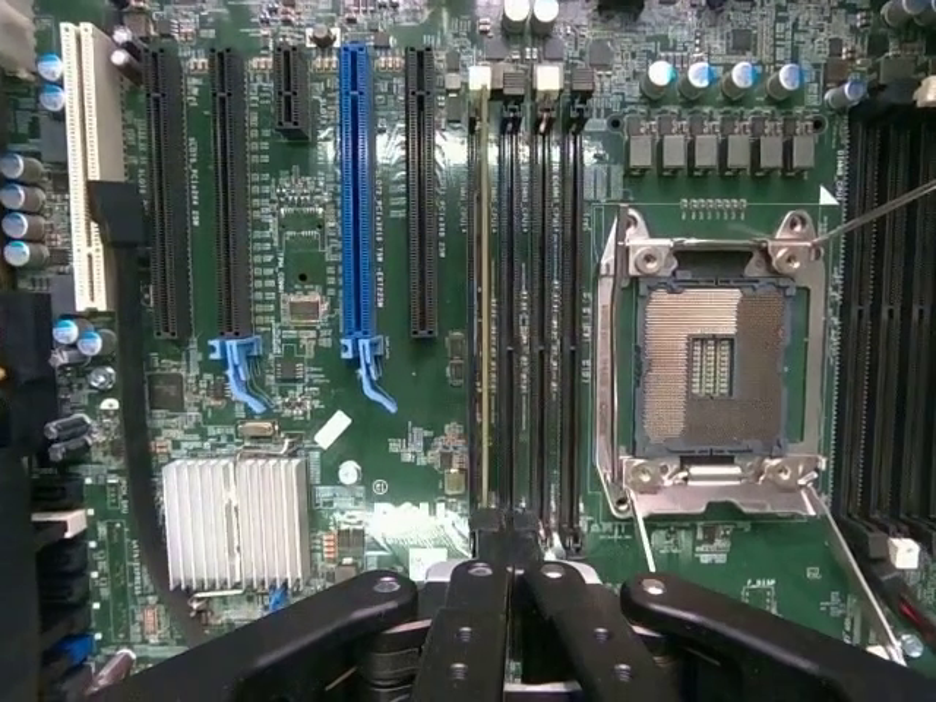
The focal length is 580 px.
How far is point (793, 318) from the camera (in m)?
0.19
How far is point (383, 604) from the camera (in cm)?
9.5
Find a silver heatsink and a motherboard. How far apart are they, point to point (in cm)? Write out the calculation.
Silver heatsink: at (236, 512), depth: about 18.8 cm
Motherboard: at (369, 271), depth: about 18.4 cm
Gap in the image plane: about 9.0 cm
Depth gap = 18.8 - 18.4 = 0.4 cm
Total distance = sqrt(gap in the image plane^2 + depth gap^2) = sqrt(9.0^2 + 0.4^2) = 9.0 cm
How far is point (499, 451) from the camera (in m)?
0.19
